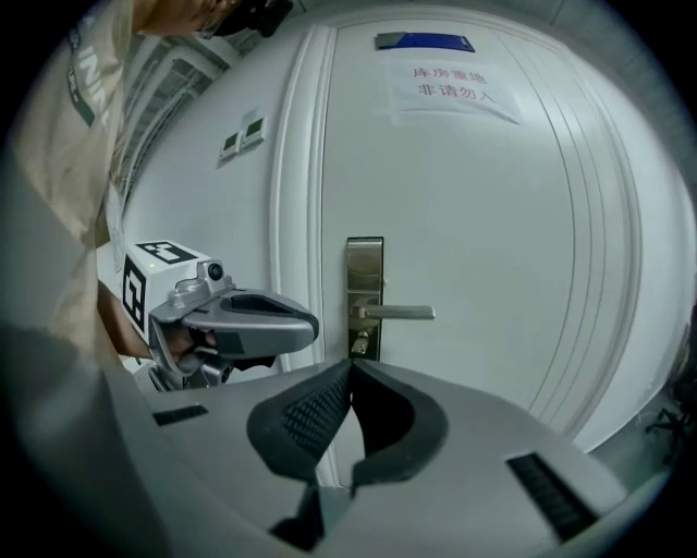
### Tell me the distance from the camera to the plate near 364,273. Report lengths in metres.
0.315

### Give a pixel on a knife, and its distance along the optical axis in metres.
no knife visible

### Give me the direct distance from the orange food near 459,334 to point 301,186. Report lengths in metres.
not in this picture

